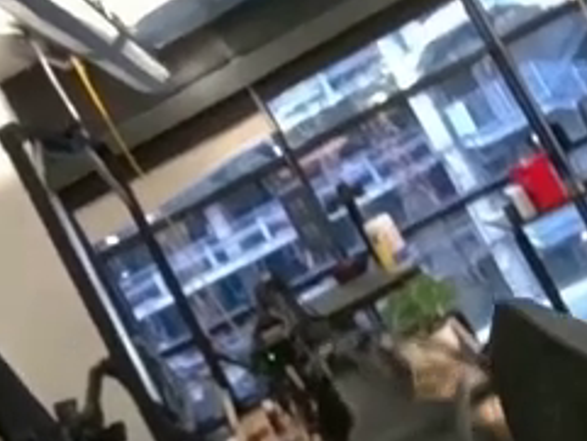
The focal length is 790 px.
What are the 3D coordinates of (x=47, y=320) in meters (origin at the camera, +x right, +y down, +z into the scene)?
(-1.415, 0.574, 4.424)

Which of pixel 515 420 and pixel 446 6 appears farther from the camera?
pixel 446 6

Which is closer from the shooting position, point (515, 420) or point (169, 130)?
point (515, 420)

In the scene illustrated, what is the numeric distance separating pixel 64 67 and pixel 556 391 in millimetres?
5119

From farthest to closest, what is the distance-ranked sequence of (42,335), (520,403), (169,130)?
1. (169,130)
2. (42,335)
3. (520,403)

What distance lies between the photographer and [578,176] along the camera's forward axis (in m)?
4.616

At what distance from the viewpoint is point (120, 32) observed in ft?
11.040

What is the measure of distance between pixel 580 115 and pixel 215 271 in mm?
2252

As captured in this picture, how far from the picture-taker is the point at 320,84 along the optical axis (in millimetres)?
4882

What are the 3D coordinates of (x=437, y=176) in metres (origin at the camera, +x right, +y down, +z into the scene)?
(0.808, -0.255, 4.768)

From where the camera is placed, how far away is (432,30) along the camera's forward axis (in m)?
4.805

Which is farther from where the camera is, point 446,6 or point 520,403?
point 446,6

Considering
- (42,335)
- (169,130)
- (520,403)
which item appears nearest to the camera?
(520,403)

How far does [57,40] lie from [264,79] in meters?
2.112

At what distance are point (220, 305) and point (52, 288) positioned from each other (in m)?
1.027

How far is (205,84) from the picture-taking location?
490.8cm

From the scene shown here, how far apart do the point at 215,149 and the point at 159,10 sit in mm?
999

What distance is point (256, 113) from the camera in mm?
4911

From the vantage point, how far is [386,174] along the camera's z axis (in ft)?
15.780

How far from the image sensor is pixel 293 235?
4845 millimetres

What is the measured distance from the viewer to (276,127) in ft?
16.053

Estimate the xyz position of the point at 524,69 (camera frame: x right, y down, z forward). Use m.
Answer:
(1.285, -0.857, 4.720)

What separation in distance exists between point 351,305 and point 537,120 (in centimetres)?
237.6
